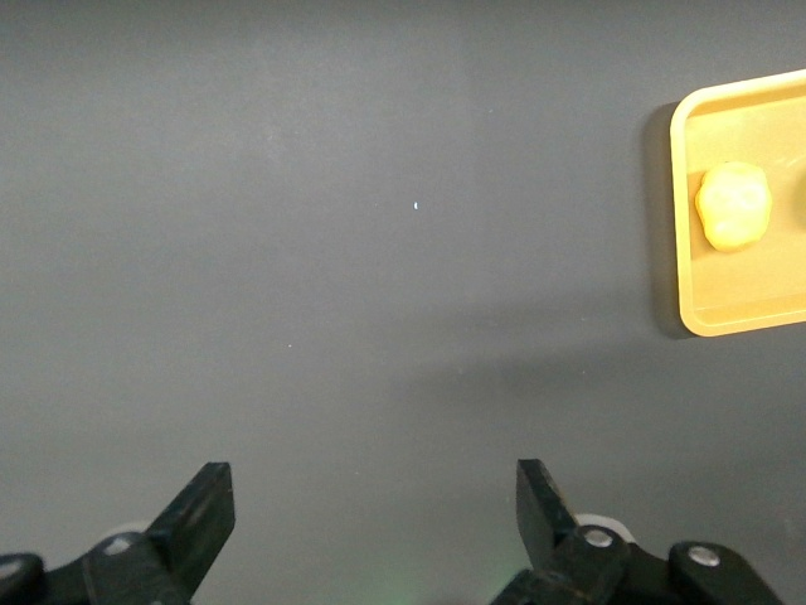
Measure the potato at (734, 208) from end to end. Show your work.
Actual span: about 8.8 cm
Endpoints: (723, 164), (745, 246)
Span in pixels = sqrt((745 - 723)^2 + (246 - 164)^2) = 85 px
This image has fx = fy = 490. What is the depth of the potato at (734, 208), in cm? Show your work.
Depth = focal length * actual span / span in pixels = 490 * 8.8 / 85 = 50.7 cm
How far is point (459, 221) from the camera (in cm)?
54.1
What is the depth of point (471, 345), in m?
0.572
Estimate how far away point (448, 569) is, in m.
0.640
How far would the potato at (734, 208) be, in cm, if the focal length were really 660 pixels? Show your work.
Depth = focal length * actual span / span in pixels = 660 * 8.8 / 85 = 68.3 cm
